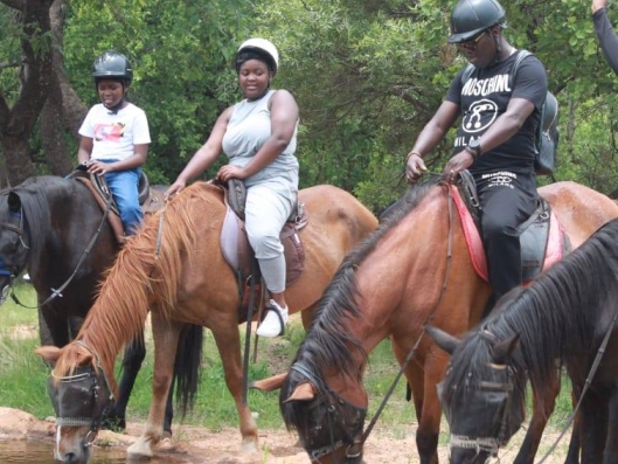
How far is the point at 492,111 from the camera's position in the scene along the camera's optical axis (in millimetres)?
6721

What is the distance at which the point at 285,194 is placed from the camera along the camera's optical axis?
27.8 ft

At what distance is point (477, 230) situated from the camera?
6571 millimetres

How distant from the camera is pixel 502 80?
264 inches

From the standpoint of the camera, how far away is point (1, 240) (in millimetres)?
8526

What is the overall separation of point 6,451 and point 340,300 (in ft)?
12.3

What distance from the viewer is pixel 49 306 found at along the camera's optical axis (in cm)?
926

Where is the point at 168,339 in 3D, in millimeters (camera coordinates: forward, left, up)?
(8672, 1107, -850)

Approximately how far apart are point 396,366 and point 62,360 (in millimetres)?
5205

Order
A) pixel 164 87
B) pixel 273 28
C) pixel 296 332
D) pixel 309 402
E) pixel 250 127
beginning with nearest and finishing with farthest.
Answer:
1. pixel 309 402
2. pixel 250 127
3. pixel 296 332
4. pixel 273 28
5. pixel 164 87

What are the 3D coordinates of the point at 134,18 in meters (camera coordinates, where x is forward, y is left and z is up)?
(19.01, 3.02, 3.71)

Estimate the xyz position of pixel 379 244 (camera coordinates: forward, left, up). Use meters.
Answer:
(6.50, -0.42, -0.08)

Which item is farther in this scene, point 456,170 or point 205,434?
point 205,434

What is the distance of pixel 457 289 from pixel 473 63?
147cm

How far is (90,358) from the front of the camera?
7520 millimetres

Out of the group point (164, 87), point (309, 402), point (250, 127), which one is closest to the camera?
point (309, 402)

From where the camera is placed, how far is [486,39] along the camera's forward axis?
6.68 m

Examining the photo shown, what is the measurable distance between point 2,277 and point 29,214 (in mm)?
531

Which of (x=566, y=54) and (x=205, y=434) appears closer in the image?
(x=205, y=434)

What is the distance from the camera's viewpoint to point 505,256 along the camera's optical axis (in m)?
6.46

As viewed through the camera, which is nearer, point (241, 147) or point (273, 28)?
point (241, 147)

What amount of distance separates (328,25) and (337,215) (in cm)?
761

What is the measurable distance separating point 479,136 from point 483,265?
810mm
